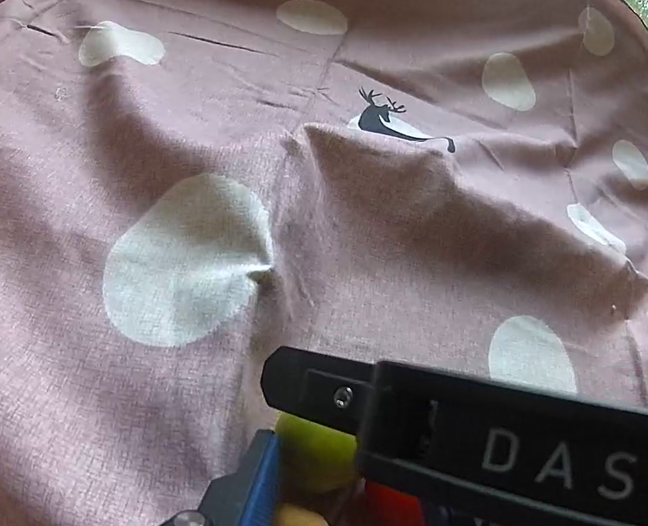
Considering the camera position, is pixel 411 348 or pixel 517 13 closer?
pixel 411 348

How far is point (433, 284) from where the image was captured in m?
0.208

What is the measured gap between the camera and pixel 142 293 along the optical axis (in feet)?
0.462

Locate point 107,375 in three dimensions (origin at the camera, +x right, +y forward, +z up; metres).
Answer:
(-0.069, 0.118, -0.033)

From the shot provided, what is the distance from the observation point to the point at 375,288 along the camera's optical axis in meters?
0.196

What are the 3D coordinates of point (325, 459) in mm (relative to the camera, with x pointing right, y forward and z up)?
(0, 110, -55)

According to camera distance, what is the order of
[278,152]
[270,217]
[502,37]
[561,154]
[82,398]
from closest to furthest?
[82,398]
[270,217]
[278,152]
[561,154]
[502,37]

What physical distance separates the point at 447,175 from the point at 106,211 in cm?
16.7

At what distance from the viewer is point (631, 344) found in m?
0.224

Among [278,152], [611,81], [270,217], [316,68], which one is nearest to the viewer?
[270,217]

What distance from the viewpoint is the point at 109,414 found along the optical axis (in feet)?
0.358

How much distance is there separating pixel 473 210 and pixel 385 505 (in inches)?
6.13

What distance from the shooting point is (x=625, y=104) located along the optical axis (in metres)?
0.411

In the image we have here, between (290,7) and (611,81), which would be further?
(611,81)

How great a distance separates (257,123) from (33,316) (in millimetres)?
161

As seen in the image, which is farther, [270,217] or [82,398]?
[270,217]

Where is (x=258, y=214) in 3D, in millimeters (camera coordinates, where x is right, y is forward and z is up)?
(-24, 150, 18)

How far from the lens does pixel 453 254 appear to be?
0.215m

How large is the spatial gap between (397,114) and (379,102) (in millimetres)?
17

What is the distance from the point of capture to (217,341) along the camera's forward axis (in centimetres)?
12.3

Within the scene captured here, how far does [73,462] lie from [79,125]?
175 millimetres

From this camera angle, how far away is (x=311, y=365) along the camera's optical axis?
106 mm

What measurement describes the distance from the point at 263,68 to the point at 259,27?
74 mm
